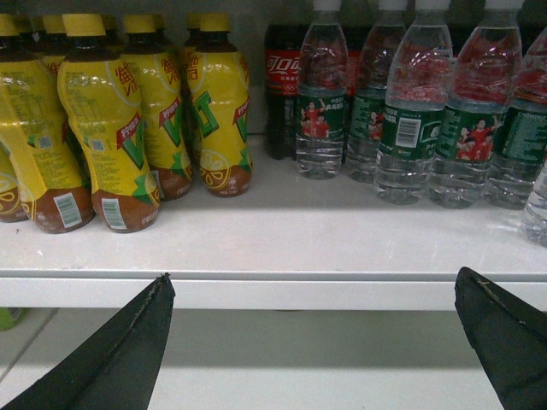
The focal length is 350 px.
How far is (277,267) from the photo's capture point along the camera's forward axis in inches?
12.85

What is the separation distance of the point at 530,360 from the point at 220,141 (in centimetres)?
36.5

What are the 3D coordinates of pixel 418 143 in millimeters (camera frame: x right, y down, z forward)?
(153, -78, 381)

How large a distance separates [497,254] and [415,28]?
0.24 m

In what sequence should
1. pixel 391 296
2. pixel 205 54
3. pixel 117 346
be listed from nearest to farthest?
pixel 117 346 → pixel 391 296 → pixel 205 54

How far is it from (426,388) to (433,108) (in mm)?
387

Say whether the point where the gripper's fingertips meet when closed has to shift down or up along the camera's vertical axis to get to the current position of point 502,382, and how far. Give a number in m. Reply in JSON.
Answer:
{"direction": "down", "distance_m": 0.019}

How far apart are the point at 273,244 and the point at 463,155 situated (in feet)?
0.77

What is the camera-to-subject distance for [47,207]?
1.138ft

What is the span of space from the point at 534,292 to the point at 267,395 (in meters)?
0.35

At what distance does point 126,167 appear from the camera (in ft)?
1.10

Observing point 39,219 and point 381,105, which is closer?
point 39,219

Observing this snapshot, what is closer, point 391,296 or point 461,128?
point 391,296

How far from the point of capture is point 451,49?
0.36m

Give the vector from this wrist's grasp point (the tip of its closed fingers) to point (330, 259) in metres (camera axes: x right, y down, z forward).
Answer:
(0.040, 0.023, 0.236)

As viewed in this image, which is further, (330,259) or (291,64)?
(291,64)

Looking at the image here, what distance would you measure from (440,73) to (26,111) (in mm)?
398

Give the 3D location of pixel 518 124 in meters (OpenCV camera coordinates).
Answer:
(0.260, -0.097, 0.372)

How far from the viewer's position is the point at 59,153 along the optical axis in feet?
1.10

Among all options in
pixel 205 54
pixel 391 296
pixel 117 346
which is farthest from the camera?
pixel 205 54

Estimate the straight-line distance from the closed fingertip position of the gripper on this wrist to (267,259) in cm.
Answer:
23.9

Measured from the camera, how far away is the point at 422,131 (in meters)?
0.37

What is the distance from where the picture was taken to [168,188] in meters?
0.42

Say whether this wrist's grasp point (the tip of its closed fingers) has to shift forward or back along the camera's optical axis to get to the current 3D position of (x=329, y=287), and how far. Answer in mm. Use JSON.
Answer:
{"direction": "forward", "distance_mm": 216}

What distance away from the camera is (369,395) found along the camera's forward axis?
18.87 inches

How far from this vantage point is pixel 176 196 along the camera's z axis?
1.420 feet

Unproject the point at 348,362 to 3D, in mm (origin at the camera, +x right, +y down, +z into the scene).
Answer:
(104, 230, 524)
